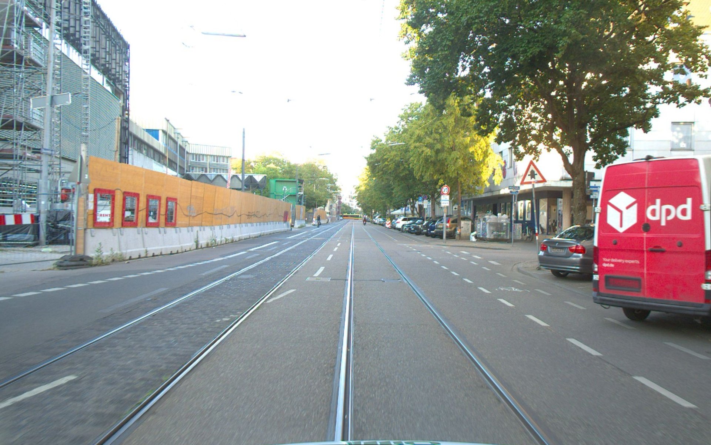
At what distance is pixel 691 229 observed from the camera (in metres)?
8.37

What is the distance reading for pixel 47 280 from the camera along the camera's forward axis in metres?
12.5

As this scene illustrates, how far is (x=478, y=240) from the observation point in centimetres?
3580

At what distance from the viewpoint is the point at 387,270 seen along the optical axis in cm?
1661

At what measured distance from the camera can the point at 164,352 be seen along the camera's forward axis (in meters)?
6.47

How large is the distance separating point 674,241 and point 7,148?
31.9m

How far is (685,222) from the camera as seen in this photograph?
27.7 ft

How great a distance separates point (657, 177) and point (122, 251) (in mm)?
15841

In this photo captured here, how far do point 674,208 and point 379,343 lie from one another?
4774 mm

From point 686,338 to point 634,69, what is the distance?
886 centimetres

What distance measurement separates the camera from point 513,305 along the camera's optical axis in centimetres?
1076

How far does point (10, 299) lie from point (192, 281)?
368 centimetres

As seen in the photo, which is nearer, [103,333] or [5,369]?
[5,369]

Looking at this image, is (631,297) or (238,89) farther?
(238,89)

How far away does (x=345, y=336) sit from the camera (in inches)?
293

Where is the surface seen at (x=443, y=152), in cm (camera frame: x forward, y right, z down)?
(3959, 546, -420)

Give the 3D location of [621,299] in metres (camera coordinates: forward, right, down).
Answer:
(9.13, 3.97, 1.17)

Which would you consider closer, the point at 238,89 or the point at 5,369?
the point at 5,369

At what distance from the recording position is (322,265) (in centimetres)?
1776

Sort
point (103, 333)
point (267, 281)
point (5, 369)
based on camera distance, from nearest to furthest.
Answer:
1. point (5, 369)
2. point (103, 333)
3. point (267, 281)

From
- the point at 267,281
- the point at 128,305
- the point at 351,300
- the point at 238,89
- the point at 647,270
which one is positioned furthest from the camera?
the point at 238,89

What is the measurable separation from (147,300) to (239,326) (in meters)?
3.00

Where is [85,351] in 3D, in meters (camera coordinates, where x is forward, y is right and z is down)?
(6.49, -3.00, 1.37)
